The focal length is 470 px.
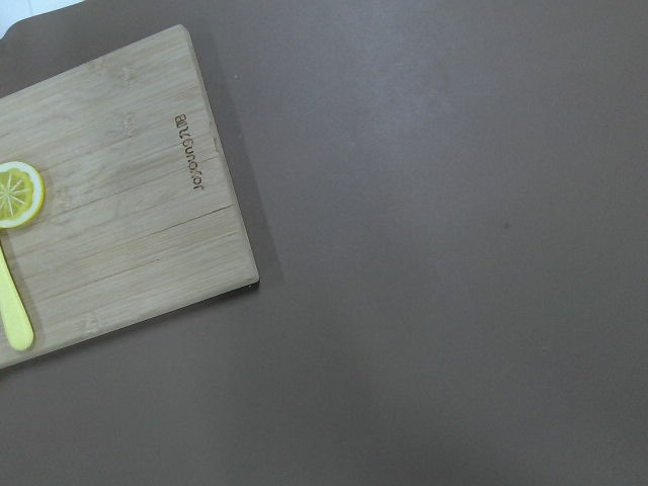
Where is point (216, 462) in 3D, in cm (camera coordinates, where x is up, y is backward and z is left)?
(-17.6, -37.1, 8.6)

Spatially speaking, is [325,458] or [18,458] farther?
[18,458]

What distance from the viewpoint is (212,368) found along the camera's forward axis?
0.383m

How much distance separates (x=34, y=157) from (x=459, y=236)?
376 mm

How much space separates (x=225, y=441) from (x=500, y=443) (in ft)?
0.690

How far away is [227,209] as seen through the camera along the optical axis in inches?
15.10

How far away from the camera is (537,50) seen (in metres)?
0.377

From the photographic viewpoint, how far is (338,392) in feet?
1.194

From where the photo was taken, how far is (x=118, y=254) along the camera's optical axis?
392mm

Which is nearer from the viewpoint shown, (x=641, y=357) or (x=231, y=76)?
(x=641, y=357)

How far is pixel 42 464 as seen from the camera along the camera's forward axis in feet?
1.290

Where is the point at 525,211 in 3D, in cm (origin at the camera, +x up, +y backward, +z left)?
(2.3, -36.1, -15.6)

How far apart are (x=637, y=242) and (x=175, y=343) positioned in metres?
0.369

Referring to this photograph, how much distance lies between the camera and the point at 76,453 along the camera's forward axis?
1.279 ft

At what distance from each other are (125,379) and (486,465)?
29.4 centimetres

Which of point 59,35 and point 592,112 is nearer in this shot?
point 592,112

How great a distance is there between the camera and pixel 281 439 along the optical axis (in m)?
0.366

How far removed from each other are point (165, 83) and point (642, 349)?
433 mm

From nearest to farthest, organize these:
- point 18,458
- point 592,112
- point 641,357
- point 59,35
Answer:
point 641,357 → point 592,112 → point 18,458 → point 59,35

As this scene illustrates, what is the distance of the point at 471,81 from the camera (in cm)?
38.2

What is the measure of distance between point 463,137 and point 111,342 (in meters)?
0.340

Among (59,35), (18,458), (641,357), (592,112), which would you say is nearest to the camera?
(641,357)

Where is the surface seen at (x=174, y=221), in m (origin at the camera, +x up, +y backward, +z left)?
(0.017, -0.389, 0.125)
